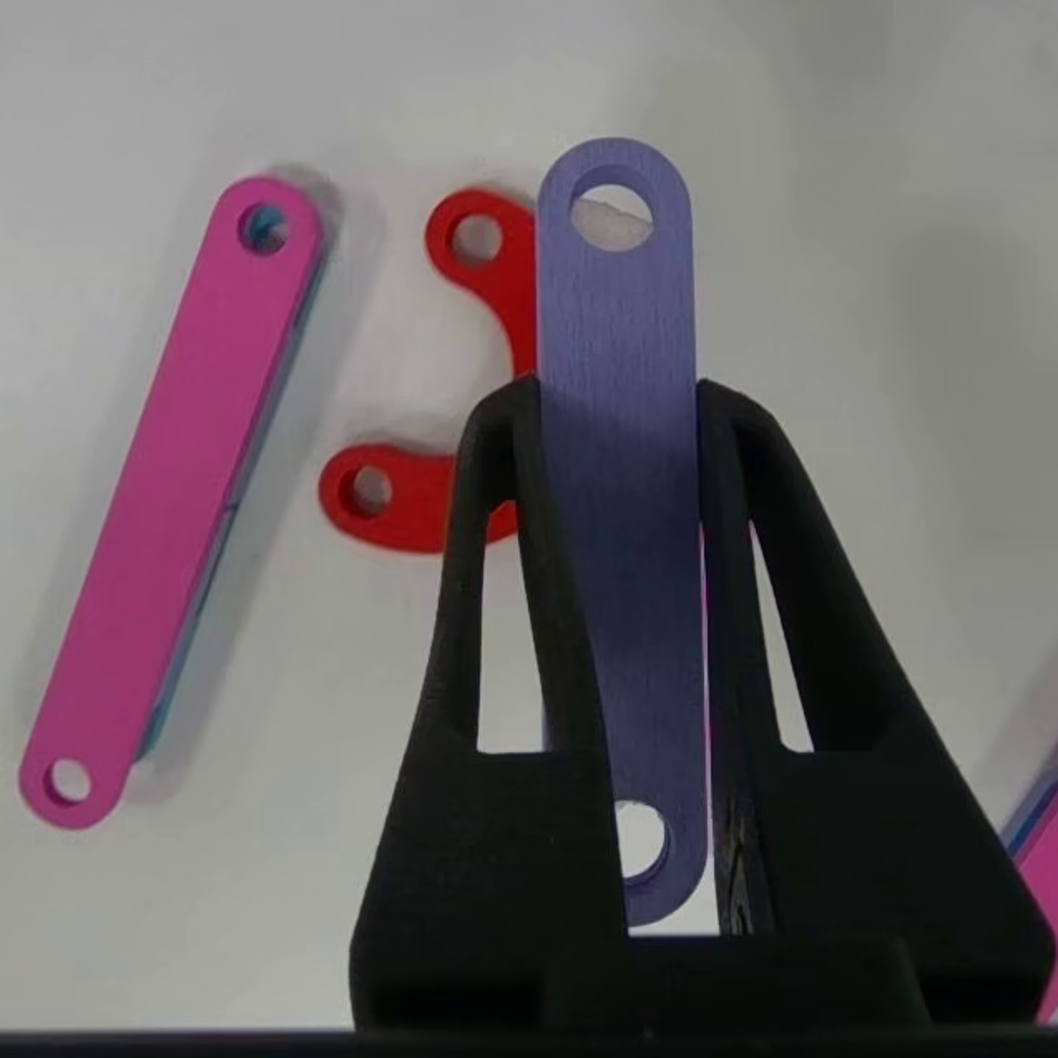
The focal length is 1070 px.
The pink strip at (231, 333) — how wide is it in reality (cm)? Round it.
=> About 2 cm
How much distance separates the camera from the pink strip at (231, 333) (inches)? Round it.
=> About 8 in
